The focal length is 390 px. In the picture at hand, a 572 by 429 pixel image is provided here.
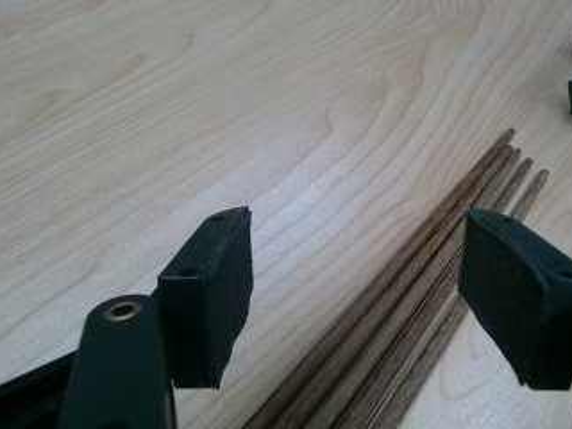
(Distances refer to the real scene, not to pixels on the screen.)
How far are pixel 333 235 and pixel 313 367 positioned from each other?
0.06 m

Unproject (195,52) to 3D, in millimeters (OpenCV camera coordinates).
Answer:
(-51, -93, 226)

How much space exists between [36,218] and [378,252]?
0.14m

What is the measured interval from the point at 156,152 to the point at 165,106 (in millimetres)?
31

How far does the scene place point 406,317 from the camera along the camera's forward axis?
150 mm

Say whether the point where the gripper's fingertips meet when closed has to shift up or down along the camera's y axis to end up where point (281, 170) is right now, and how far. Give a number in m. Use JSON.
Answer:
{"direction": "up", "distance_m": 0.027}

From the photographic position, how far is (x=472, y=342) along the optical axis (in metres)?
0.15

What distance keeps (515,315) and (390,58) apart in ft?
0.69

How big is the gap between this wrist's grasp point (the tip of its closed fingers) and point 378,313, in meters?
0.05

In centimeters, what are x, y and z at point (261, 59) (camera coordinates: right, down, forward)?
(-1.4, -9.1, 22.9)

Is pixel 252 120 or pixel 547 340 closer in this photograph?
pixel 547 340

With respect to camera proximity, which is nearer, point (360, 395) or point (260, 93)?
point (360, 395)

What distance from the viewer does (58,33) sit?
0.732ft

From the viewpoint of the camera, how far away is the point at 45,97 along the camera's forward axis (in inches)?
7.77

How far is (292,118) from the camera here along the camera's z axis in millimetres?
205

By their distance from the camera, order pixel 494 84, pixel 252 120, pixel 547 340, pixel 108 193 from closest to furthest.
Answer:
1. pixel 547 340
2. pixel 108 193
3. pixel 252 120
4. pixel 494 84

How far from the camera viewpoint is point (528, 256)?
6.9 centimetres

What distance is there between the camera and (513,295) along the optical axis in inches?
2.83

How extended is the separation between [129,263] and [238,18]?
174mm

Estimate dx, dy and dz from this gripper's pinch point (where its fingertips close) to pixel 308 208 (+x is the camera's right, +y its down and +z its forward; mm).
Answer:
(-9, -9, 65)

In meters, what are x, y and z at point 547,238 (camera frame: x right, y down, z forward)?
(0.127, 0.012, 0.177)

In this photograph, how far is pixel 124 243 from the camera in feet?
0.52

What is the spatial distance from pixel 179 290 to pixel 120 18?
0.736 feet

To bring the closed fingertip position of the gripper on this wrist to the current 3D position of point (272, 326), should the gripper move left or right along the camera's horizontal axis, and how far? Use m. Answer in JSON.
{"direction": "left", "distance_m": 0.024}

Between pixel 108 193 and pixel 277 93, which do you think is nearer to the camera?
pixel 108 193

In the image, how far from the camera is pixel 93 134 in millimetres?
188

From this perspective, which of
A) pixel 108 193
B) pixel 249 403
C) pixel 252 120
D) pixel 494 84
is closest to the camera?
pixel 249 403
